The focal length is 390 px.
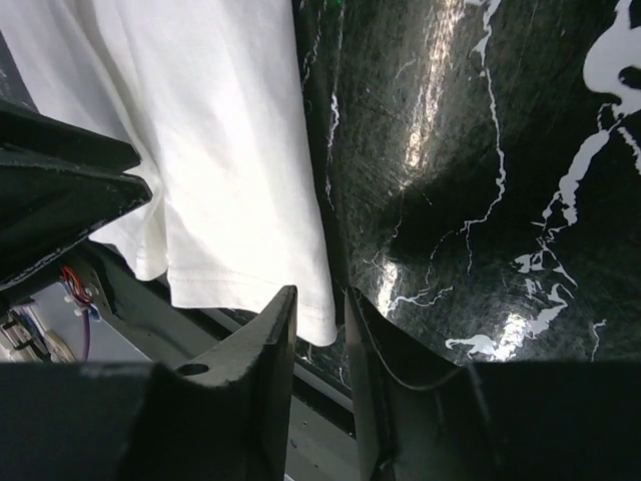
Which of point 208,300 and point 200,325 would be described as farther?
point 200,325

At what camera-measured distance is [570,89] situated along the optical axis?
0.09 m

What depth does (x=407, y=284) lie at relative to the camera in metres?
0.15

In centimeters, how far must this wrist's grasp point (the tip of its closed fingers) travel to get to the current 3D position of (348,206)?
3.6

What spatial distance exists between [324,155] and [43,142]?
14.6cm

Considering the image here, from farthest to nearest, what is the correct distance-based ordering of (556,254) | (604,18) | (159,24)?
(159,24)
(556,254)
(604,18)

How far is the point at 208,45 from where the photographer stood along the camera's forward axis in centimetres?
14.5

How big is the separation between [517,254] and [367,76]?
72mm

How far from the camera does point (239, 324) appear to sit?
0.850 feet

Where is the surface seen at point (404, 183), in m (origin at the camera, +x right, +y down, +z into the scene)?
(0.027, -0.021, 0.133)

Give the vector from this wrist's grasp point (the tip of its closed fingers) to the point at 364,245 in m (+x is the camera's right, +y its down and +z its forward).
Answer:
(0.018, -0.019, 0.008)

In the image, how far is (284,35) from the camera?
12.6 centimetres

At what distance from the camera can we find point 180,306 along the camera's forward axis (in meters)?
0.21

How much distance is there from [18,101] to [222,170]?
242mm

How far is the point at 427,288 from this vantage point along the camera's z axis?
0.486 feet

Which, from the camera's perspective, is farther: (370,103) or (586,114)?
(370,103)

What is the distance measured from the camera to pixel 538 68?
9.5 cm

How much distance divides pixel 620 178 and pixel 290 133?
3.86 inches

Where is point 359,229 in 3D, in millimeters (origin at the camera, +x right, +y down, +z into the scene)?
(14, -6, 155)

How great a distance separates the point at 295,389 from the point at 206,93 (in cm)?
18.6

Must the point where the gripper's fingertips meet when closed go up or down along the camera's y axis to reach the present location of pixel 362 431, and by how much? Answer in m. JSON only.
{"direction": "down", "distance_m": 0.030}

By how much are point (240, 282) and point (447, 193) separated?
120 millimetres

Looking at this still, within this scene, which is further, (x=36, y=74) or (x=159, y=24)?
(x=36, y=74)

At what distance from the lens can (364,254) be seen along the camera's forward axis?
159 millimetres

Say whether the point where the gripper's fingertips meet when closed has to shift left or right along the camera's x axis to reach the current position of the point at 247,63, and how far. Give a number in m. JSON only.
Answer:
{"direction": "left", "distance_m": 0.024}

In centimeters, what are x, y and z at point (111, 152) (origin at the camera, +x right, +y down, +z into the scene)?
(-11.5, -4.9, 20.9)

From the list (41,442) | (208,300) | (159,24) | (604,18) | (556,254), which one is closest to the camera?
(41,442)
